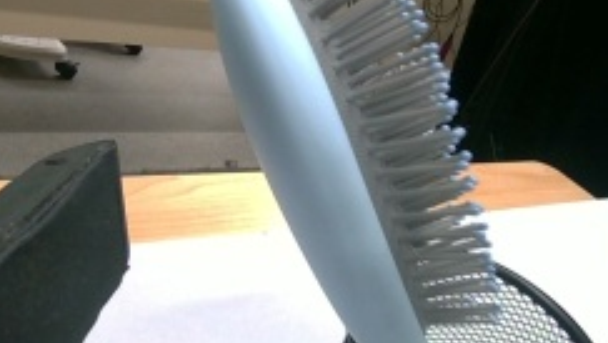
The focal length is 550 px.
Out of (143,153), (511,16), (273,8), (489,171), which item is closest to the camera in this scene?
(273,8)

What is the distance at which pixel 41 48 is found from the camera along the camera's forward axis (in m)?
1.67

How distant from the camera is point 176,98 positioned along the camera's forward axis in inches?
71.69

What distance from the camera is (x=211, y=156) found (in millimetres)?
1586

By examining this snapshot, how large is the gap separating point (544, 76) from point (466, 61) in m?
0.20

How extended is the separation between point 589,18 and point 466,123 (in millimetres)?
401

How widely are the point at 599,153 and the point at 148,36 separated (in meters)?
1.19

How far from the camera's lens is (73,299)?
0.08m

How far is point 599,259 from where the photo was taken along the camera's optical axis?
0.42m

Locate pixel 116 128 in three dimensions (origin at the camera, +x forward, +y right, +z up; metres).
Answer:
(1.578, -0.541, 0.125)

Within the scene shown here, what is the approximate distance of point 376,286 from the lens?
0.11 metres

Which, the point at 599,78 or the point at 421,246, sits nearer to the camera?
the point at 421,246

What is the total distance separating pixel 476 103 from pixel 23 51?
4.407 feet

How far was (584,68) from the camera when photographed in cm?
139.7

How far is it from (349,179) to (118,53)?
6.828 ft

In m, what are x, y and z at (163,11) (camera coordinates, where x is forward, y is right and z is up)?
(1.308, -0.342, 0.392)

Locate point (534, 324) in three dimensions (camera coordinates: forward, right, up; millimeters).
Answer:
(204, 86, -57)

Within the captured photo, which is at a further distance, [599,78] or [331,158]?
[599,78]

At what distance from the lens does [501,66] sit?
1.34 m

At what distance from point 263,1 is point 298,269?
0.26 meters

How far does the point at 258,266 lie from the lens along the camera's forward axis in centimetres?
32.8

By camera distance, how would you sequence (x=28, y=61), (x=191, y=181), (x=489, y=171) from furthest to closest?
(x=28, y=61), (x=489, y=171), (x=191, y=181)

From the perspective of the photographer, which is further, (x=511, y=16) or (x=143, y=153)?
(x=143, y=153)
